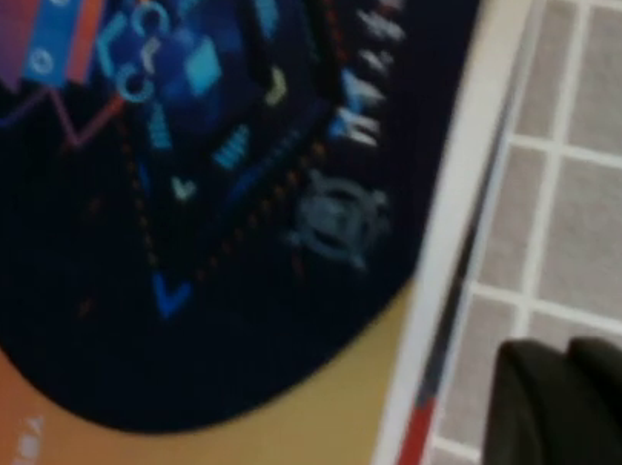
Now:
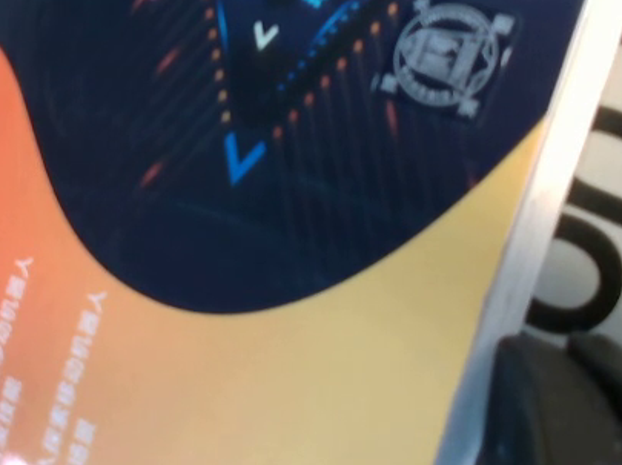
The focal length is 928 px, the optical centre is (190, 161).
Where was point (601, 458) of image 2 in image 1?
on the gripper
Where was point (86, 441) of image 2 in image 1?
out of view
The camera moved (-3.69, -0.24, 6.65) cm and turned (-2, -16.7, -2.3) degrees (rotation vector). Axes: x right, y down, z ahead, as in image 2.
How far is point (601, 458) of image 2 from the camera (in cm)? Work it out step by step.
Same point in image 1: it moves with the camera, so can't triangulate
Depth by eye ≈ 8.7 cm
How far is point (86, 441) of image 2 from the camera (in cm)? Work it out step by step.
Same point in image 1: out of view, so can't triangulate
Depth by eye ≈ 16.7 cm
